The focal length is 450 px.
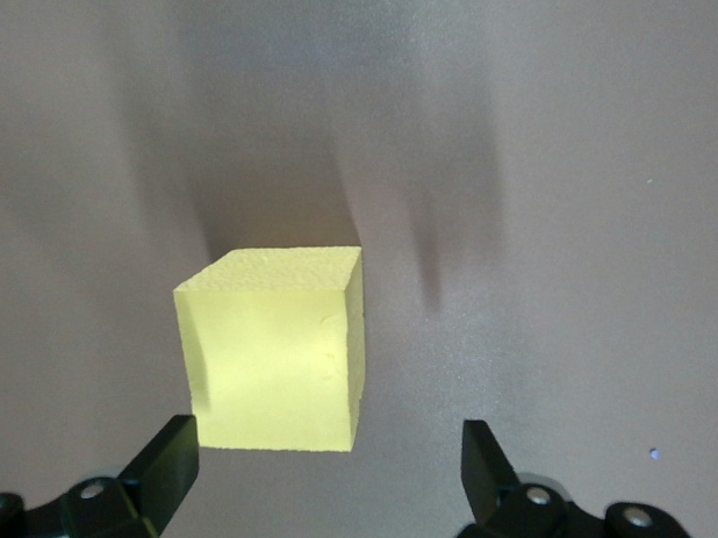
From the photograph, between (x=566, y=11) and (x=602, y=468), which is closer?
(x=566, y=11)

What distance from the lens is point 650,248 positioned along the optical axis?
190 millimetres

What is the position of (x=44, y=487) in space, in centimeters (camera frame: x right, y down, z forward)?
(-18.1, 12.6, 25.7)

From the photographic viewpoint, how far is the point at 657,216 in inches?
7.33

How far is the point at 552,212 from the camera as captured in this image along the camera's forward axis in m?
0.19

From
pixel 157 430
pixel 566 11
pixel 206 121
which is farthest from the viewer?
pixel 157 430

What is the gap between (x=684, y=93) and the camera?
17.3 cm

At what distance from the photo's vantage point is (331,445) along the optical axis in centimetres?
16.0

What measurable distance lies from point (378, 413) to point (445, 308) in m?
0.06

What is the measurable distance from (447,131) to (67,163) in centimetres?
17.0

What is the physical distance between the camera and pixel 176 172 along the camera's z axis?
20.0cm

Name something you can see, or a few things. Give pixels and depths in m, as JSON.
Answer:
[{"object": "yellow cube", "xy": [275, 350], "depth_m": 0.154}]

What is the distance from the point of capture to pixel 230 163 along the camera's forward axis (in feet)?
0.65

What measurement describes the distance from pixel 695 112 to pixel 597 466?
166 millimetres

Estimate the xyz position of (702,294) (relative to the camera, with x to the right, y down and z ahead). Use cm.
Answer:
(14.8, 1.1, 19.3)

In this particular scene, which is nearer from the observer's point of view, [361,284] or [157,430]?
[361,284]

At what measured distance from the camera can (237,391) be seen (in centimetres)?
15.9

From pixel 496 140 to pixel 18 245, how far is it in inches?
8.99
